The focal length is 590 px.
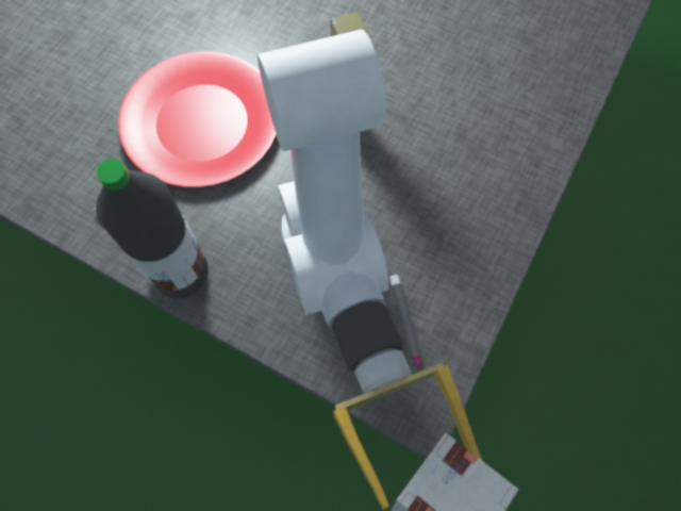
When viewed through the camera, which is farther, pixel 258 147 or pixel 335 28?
pixel 258 147

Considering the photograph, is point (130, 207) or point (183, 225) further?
point (183, 225)

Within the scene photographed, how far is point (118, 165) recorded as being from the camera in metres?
0.63

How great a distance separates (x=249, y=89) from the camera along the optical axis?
102.8cm

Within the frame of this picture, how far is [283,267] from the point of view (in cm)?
92.0

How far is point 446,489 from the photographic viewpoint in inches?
19.74

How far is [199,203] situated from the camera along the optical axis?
0.96 metres

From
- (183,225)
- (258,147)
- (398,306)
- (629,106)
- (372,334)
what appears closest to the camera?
(372,334)

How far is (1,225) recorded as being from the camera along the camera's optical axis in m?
1.73

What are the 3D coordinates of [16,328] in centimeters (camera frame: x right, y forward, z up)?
(-88.8, 161.8, -20.0)

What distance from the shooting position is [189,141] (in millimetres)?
997

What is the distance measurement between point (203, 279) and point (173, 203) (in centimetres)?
20.7

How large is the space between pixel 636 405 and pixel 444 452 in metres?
1.28

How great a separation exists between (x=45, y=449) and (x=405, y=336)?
1121mm

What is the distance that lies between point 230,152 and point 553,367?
3.569 ft

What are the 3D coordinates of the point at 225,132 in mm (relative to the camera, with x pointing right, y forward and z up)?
(-196, 1004, 209)

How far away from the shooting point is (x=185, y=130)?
1004 millimetres

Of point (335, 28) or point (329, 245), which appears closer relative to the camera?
point (329, 245)

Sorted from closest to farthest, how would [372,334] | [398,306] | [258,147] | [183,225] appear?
[372,334] < [183,225] < [398,306] < [258,147]

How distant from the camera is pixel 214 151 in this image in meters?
0.99

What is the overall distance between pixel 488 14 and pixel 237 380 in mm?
1068

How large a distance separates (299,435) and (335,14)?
1013mm

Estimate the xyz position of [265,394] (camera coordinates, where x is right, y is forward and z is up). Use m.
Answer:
(-0.199, 1.563, -0.367)
